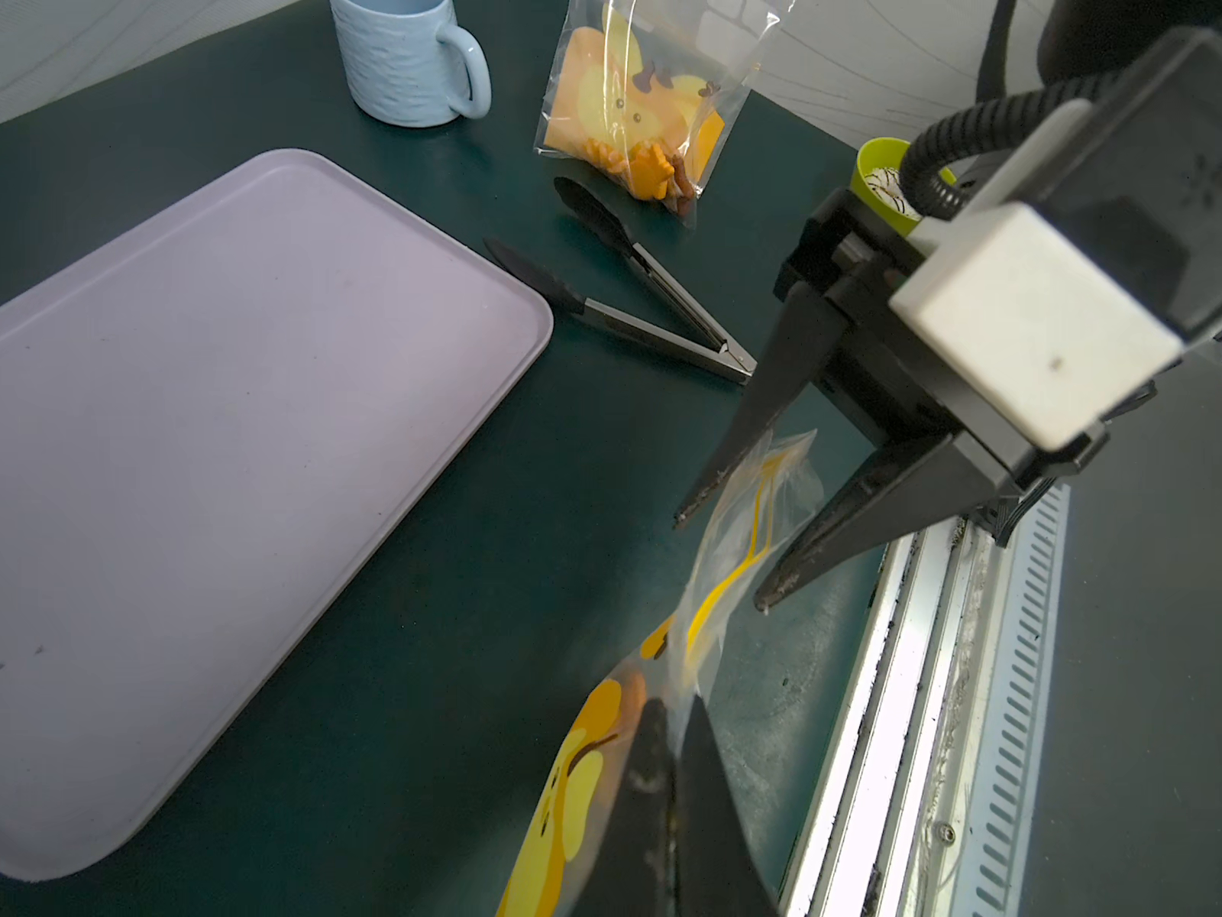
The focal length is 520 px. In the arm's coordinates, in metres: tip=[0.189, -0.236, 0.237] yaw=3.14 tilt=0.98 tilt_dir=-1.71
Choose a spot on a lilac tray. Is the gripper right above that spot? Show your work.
Lilac tray: pixel (211, 406)
Where the gripper would land: (587, 740)
Gap right in the image ≈ -0.246 m
Gap up in the image ≈ 0.172 m
Image right, in the arm's axes = (cos(yaw), sin(yaw)) = (cos(3.14), sin(3.14)) = (-1.000, 0.002)
Image up, in the arm's axes = (-sin(yaw), cos(yaw)) = (-0.002, -1.000)
Move = gap right × image right + gap up × image up = -0.246 × (-1.000, 0.002) + 0.172 × (-0.002, -1.000) = (0.246, -0.172) m
Goal = tip + move = (0.189, -0.236) + (0.246, -0.172) = (0.435, -0.408) m
Length of the move = √(0.246² + (-0.172)²) = 0.300 m
Lined up (within 0.02 m)? 0.300 ≥ 0.02, so no
